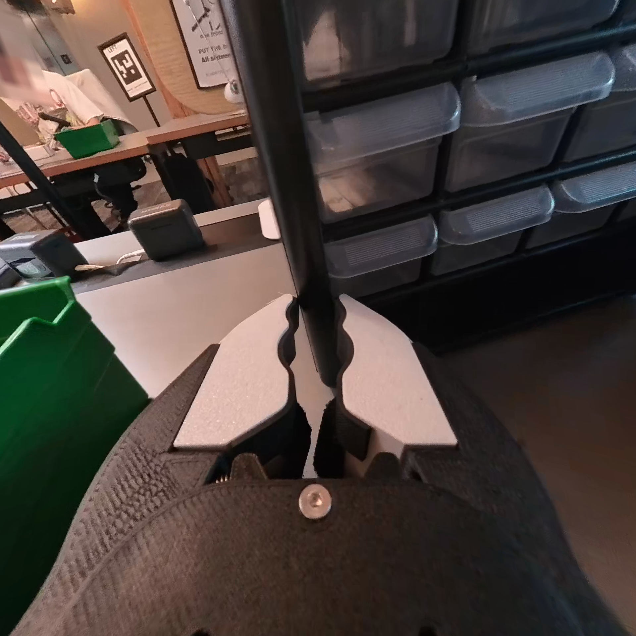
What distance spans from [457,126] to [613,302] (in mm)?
216

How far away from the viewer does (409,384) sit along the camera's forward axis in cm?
7.8

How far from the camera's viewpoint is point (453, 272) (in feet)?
0.500

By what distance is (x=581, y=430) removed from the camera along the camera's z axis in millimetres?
145

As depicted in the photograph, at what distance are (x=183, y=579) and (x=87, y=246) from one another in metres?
0.578

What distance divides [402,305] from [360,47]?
112mm

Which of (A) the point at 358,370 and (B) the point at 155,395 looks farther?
(B) the point at 155,395

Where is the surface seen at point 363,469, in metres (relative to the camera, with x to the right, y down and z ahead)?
(0.025, 0.082, 0.145)

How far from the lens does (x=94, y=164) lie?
4.031 feet

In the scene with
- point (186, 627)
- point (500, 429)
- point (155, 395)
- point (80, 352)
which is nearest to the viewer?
point (186, 627)

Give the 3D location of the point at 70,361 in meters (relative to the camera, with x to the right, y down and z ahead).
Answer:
(-0.128, 0.023, 0.138)

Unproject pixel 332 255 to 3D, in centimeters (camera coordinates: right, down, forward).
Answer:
(0.6, -2.8, 11.9)

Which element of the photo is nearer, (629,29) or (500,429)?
(500,429)

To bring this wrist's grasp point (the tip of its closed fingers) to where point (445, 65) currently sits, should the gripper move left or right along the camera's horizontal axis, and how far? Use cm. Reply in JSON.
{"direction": "right", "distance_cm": 4.3}

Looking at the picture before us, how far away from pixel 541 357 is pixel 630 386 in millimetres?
43

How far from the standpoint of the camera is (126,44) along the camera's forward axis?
1.811m

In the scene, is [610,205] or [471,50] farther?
[610,205]

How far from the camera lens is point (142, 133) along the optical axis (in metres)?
1.613

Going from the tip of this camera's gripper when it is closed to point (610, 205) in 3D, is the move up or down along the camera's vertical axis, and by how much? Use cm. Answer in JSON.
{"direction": "up", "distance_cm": 5.3}

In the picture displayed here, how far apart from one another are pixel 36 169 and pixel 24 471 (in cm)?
144.8

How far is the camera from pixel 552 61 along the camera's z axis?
9.5 centimetres

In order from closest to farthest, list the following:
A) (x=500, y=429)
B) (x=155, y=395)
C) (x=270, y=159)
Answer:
1. (x=500, y=429)
2. (x=270, y=159)
3. (x=155, y=395)

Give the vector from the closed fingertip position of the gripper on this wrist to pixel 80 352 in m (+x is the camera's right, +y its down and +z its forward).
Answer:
(-0.129, 0.029, 0.003)

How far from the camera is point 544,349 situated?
18.4 centimetres

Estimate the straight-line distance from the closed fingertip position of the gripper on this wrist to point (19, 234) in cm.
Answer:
46.8

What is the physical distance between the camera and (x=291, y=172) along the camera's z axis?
88mm

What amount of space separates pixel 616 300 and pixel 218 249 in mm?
415
